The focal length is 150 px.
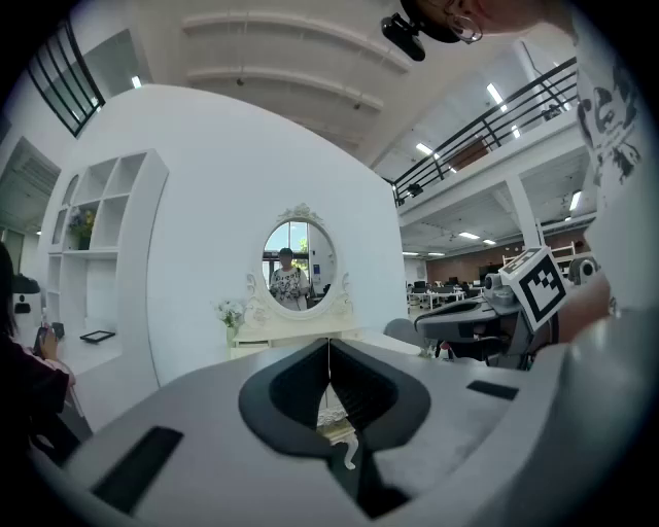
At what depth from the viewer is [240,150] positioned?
90.5cm

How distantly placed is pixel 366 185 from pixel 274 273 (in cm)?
106.9

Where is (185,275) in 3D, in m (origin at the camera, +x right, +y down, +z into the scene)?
(-0.824, 0.065, 0.713)

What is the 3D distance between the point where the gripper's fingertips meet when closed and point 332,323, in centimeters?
88.5

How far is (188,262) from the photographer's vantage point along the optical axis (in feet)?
2.386

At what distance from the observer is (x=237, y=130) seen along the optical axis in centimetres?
91.1

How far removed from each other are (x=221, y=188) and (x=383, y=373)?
1.189m

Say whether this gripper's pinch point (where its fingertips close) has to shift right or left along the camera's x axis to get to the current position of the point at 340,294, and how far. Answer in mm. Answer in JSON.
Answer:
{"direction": "right", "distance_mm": 66}

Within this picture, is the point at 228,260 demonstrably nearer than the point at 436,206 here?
Yes

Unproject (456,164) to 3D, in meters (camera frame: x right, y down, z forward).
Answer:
(2.734, -2.142, 2.430)

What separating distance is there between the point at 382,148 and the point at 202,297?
535.8 centimetres

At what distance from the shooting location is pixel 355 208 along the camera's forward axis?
1.175 metres

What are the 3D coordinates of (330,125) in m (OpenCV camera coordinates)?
(0.037, -4.098, 3.685)

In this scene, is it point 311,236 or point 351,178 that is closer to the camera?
point 311,236

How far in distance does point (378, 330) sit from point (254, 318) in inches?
33.55

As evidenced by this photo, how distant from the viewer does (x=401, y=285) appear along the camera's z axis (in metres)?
1.262

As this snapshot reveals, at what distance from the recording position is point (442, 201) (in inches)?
100.33

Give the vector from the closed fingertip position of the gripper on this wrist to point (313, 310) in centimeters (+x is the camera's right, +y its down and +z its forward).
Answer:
(-9.9, 22.4, 79.7)

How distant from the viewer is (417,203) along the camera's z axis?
10.383 ft

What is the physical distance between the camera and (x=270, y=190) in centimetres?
95.7

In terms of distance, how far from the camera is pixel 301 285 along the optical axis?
0.952 m

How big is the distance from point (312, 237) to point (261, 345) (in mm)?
715

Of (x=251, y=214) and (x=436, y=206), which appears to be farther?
(x=436, y=206)

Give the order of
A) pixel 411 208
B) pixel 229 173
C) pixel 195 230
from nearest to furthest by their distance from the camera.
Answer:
pixel 195 230
pixel 229 173
pixel 411 208

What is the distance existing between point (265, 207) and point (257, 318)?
682 mm

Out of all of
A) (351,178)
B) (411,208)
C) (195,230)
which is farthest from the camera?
(411,208)

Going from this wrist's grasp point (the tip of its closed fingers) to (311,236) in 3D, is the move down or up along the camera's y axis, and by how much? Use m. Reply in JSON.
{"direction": "up", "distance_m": 0.240}
